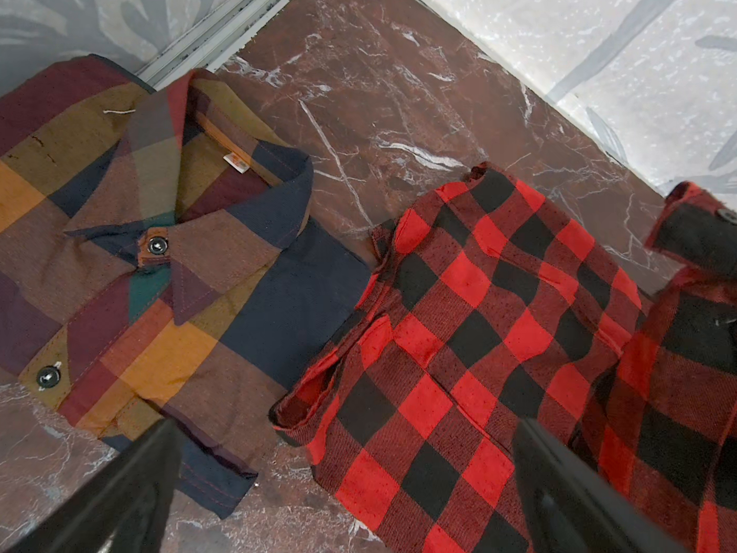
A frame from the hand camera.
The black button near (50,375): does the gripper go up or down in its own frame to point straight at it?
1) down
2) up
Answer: 1
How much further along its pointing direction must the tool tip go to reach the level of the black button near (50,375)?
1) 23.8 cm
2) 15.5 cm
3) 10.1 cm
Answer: 3
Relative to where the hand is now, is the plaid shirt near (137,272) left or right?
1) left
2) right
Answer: 1
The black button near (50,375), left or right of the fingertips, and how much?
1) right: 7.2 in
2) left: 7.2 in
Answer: 2
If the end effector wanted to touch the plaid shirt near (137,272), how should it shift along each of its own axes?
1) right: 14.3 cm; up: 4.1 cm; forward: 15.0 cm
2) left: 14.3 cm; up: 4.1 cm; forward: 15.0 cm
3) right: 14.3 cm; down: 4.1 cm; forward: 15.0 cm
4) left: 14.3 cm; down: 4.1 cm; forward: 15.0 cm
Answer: 4
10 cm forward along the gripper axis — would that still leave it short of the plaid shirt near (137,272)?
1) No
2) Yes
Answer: 2
